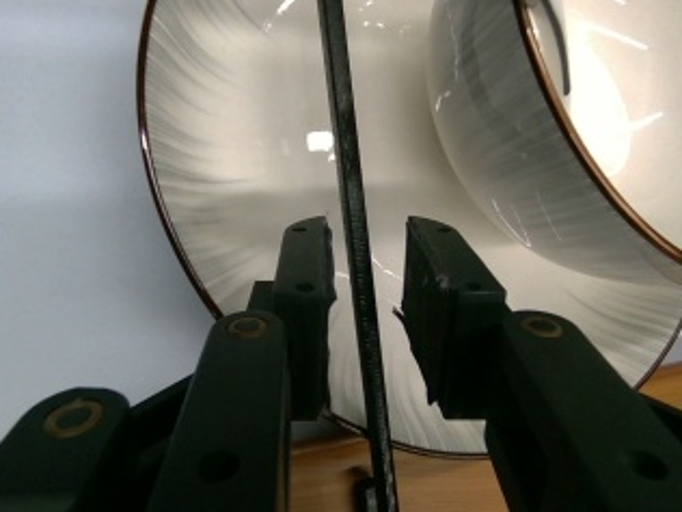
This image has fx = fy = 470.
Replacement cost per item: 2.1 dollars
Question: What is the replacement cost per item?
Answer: The replacement cost is 2.1 dollars per item.

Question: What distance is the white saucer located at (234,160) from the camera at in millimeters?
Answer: 129 millimetres.

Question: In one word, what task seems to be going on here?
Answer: Grasping

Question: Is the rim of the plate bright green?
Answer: No, the plate's rim is brown.

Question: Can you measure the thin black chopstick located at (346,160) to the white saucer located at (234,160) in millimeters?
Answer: 45 millimetres.

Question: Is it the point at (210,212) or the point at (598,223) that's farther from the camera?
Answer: The point at (210,212).

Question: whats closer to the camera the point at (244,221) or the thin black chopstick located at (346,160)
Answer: The thin black chopstick located at (346,160).

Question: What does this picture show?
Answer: A dark gripper is open around a thin black stick, above a pale, glossy dish with a matching round vessel on it.

